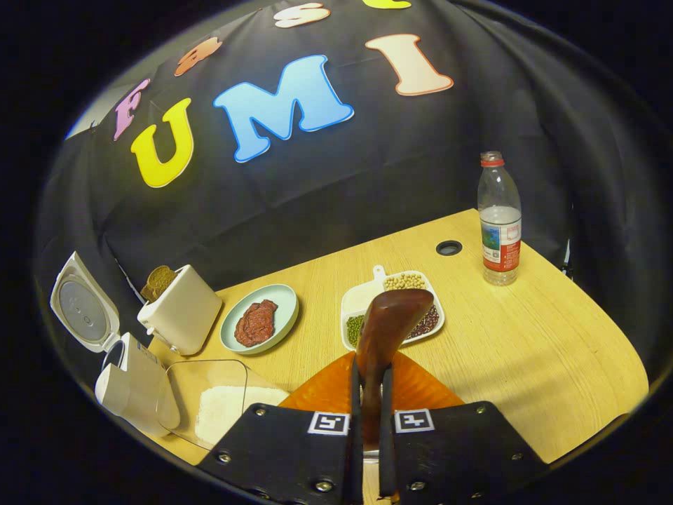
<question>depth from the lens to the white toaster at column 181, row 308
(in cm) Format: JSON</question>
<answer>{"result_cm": 45.0}</answer>
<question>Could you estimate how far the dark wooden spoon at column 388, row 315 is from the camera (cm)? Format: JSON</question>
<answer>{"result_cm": 8.7}</answer>
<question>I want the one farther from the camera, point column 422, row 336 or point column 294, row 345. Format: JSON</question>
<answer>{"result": "point column 294, row 345"}</answer>
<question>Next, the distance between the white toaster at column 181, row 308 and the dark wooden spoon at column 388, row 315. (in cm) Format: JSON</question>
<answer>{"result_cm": 56.5}</answer>
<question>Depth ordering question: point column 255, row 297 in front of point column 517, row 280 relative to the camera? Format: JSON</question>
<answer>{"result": false}</answer>
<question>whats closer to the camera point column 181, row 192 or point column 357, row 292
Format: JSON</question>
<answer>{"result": "point column 357, row 292"}</answer>
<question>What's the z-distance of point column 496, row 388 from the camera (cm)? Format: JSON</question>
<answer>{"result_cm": 16.6}</answer>
